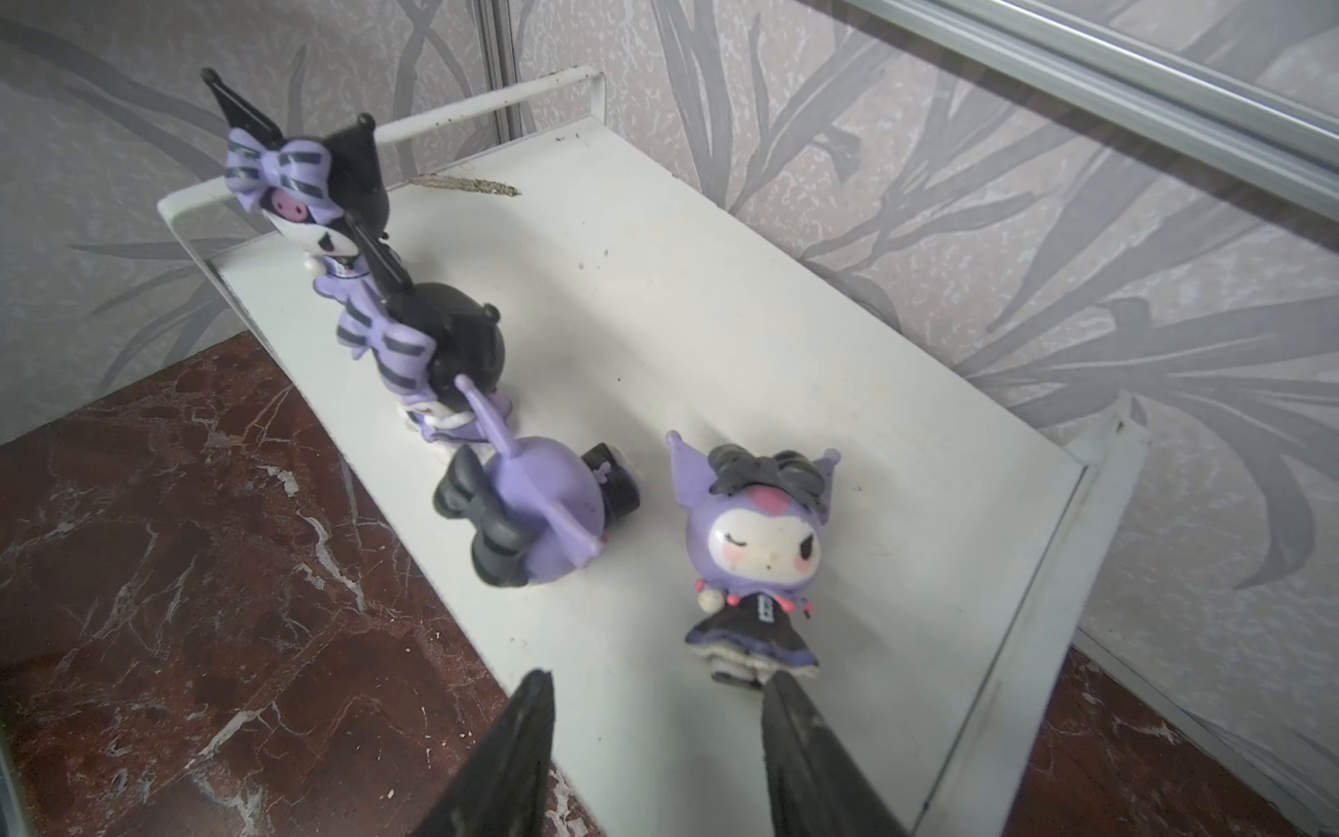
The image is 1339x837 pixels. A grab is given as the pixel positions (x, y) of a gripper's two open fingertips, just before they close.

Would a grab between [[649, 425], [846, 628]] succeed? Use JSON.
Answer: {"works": true}

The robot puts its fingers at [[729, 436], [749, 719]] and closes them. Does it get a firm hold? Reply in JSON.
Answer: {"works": true}

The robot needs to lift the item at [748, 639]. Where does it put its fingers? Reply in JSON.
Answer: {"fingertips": [[630, 435], [845, 638]]}

